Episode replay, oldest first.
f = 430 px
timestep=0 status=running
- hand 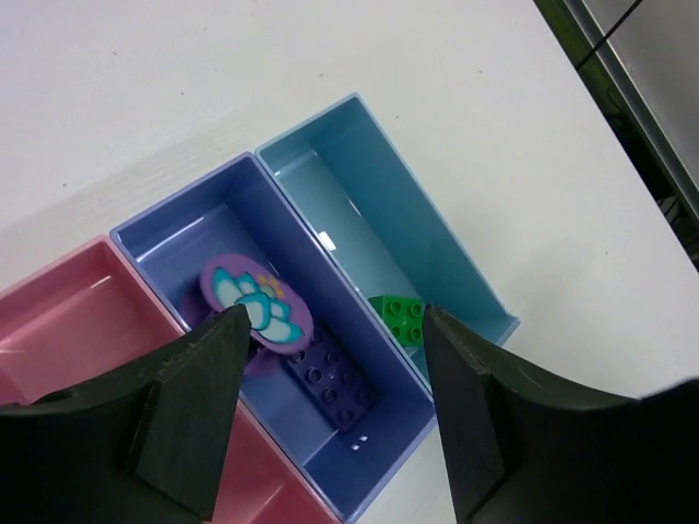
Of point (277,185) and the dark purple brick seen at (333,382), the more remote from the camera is the dark purple brick seen at (333,382).
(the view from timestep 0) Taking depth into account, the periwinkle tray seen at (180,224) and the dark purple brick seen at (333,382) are 13.1 cm apart.
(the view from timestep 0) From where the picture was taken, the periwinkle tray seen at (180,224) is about 24.2 cm away.
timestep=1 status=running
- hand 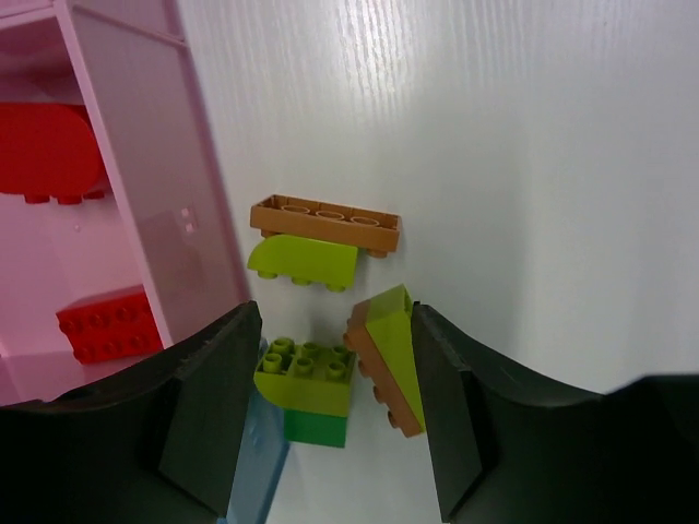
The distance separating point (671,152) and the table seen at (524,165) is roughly 6.1 cm.
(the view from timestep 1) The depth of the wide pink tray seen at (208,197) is 20.6 cm.
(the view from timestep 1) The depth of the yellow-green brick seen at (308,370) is 20.8 cm.
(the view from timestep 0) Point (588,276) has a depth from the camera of 40.2 cm.
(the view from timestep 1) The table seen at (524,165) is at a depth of 19.2 cm.
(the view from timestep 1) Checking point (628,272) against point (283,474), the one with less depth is point (628,272).
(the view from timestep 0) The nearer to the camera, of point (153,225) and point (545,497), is point (545,497).
